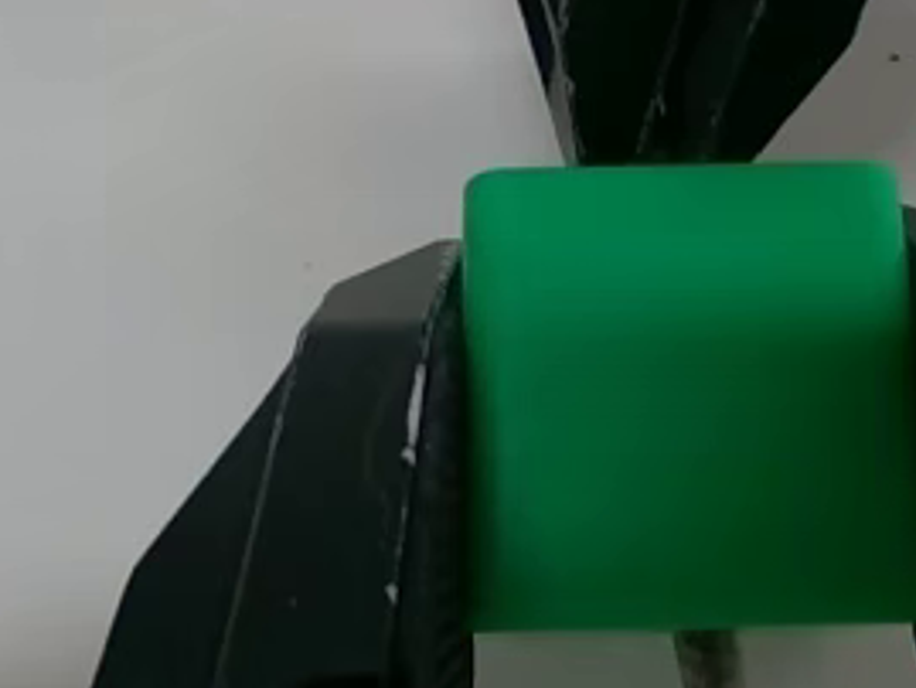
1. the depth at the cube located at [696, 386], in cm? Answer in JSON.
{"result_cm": 7.9}
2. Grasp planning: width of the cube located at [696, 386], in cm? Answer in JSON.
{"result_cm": 2.6}
